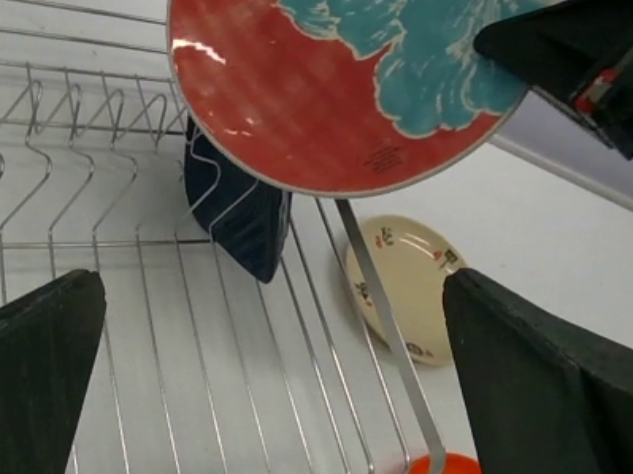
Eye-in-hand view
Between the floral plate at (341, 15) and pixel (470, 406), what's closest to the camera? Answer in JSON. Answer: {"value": "pixel (470, 406)"}
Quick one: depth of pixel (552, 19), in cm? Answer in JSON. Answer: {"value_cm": 28.1}
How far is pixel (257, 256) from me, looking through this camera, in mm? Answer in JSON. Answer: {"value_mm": 419}
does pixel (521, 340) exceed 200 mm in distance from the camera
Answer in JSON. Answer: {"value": false}
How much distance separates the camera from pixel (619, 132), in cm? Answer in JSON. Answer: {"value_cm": 26.6}
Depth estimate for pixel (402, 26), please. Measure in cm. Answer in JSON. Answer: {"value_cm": 32.0}
